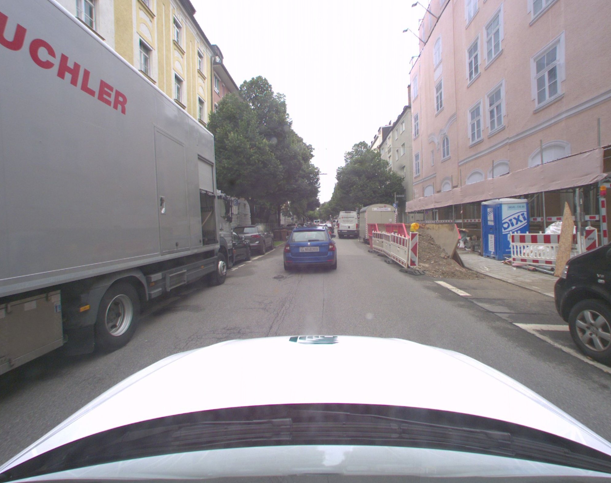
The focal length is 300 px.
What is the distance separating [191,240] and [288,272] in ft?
13.2

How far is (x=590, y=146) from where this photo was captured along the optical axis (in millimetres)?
9008

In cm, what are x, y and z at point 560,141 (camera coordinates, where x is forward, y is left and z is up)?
(1017, -902, 350)

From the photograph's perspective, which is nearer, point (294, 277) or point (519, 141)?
point (294, 277)

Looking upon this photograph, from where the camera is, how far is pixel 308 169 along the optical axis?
32906 mm

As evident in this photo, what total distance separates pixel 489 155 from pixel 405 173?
67.7 ft

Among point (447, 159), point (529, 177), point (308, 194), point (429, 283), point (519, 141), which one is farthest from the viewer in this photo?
point (308, 194)

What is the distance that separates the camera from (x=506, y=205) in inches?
426

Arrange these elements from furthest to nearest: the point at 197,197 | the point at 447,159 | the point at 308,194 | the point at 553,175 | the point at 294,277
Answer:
the point at 308,194 → the point at 447,159 → the point at 553,175 → the point at 294,277 → the point at 197,197

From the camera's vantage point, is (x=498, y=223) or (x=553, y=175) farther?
(x=498, y=223)

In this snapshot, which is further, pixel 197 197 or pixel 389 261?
pixel 389 261

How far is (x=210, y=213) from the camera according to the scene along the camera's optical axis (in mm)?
7400

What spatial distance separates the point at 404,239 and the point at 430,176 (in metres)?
15.7

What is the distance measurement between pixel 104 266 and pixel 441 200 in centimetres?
1948

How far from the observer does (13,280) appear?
2417mm

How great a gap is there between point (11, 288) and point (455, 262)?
10.6 metres

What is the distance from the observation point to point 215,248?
725 centimetres

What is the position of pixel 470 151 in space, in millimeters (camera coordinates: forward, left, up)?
(16506, -9440, 5073)

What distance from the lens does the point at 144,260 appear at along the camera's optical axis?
14.5 ft

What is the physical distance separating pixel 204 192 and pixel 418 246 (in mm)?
7864

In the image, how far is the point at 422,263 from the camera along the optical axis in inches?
371

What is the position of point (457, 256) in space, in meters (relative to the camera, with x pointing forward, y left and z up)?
(12.40, -6.37, -0.61)

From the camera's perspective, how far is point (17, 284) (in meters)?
2.57
